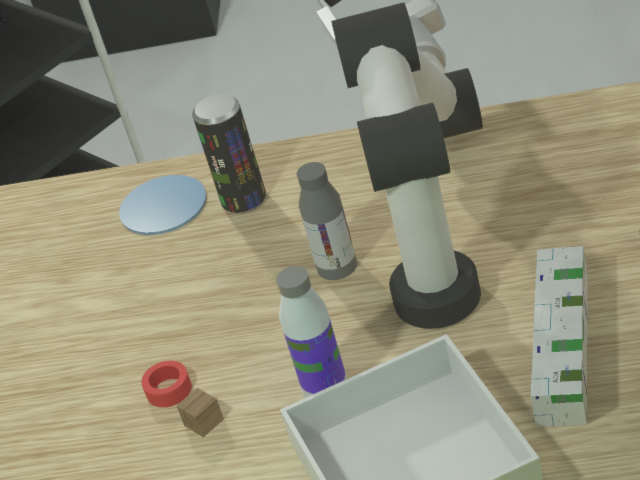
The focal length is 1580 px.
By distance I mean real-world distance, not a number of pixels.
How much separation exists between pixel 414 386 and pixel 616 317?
0.684 feet

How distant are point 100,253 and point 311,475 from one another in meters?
0.463

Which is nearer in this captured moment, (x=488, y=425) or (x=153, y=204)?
(x=488, y=425)

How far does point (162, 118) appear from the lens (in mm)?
3276

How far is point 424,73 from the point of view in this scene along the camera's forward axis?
1597mm

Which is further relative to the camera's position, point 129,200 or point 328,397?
point 129,200

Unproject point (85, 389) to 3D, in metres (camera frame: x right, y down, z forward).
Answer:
(-0.239, 0.153, 1.616)

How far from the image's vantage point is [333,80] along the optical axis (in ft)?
10.658

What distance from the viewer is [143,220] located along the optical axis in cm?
180.6

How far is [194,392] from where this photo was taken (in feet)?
5.040

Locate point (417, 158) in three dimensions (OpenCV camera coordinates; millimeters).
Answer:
(89, -75, 1451)

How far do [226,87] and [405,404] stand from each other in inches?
74.63

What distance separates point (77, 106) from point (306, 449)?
1.233 m

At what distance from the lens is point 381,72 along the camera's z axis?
1.497m

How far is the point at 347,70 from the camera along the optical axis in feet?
4.985

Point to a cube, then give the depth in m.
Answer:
(200, 412), 1.513 m

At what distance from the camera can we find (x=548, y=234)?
5.399 ft
